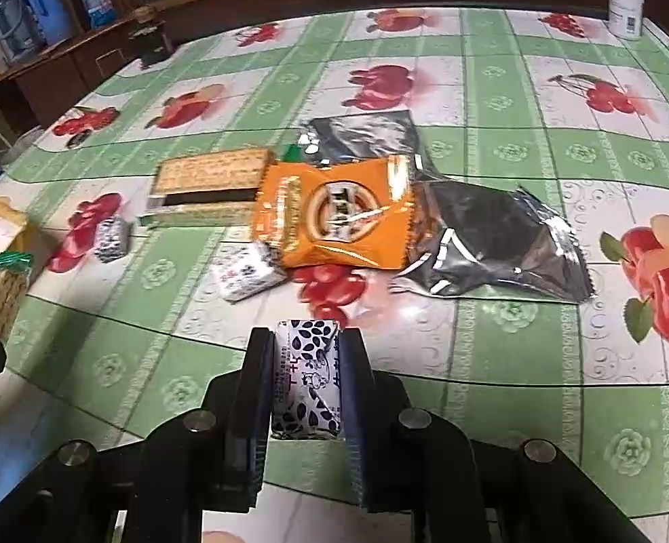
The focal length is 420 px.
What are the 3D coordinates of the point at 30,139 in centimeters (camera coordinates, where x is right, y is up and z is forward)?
(-149.6, 62.5, 158.4)

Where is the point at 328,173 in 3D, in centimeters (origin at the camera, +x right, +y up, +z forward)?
(-0.3, 5.1, 21.5)

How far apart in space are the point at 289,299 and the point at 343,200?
0.058 meters

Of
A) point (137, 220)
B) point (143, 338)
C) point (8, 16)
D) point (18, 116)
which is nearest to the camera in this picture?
point (143, 338)

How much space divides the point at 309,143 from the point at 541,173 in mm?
150

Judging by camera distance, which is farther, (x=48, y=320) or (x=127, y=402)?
(x=48, y=320)

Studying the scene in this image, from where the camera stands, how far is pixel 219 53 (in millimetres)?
494

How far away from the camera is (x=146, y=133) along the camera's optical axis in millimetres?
374

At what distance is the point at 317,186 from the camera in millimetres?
216

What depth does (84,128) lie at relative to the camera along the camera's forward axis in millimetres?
433

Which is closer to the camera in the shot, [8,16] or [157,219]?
[157,219]

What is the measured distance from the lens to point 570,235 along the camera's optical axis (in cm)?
18.6

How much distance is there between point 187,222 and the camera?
25.9cm

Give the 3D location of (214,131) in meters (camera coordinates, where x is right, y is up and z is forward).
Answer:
(-0.105, 0.123, 0.344)

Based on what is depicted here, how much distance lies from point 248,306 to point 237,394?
131 mm

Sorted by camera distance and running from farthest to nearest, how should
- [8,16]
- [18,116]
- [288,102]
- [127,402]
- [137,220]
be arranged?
[18,116], [8,16], [288,102], [137,220], [127,402]

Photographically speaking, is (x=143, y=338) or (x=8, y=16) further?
(x=8, y=16)

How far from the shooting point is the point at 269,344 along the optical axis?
0.358ft

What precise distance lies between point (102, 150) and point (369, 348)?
1.173ft

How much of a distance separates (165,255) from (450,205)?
173 millimetres

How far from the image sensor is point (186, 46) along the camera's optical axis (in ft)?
1.840

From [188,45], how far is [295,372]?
63.1 centimetres

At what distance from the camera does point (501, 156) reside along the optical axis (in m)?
0.254
